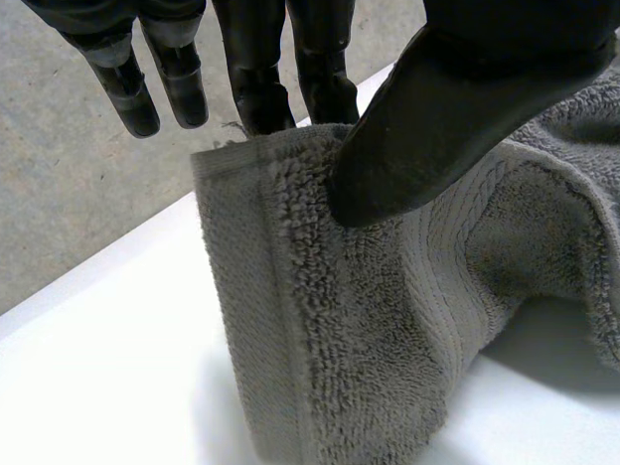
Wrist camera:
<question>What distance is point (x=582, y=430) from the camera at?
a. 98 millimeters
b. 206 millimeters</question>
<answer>b. 206 millimeters</answer>
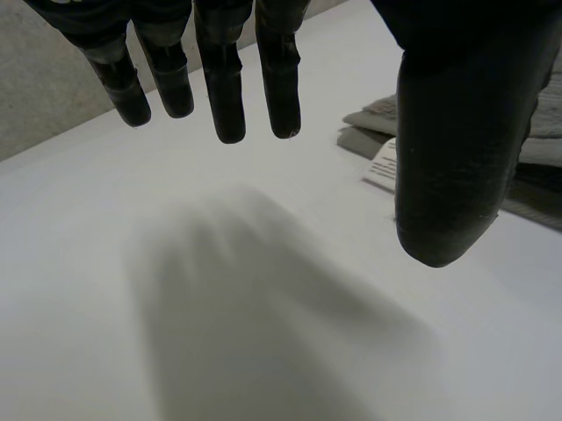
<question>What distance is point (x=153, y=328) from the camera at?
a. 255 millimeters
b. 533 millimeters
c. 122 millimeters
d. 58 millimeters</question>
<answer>a. 255 millimeters</answer>
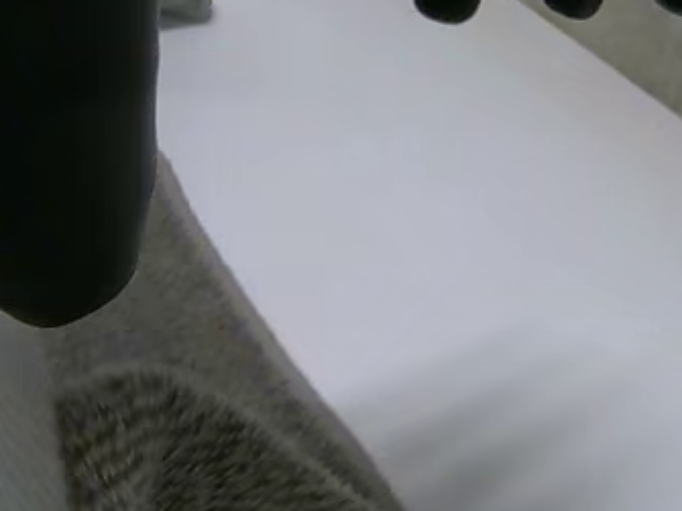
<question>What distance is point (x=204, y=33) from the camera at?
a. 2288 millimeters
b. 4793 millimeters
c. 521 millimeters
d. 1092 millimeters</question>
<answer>c. 521 millimeters</answer>
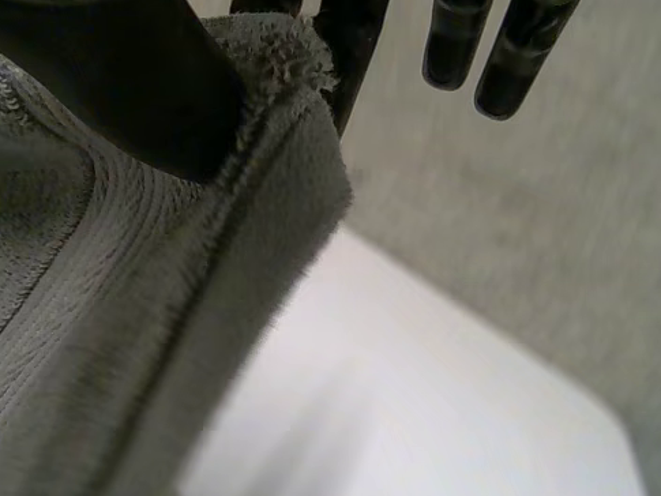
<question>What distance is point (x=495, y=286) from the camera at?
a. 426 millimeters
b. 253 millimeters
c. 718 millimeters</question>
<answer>c. 718 millimeters</answer>
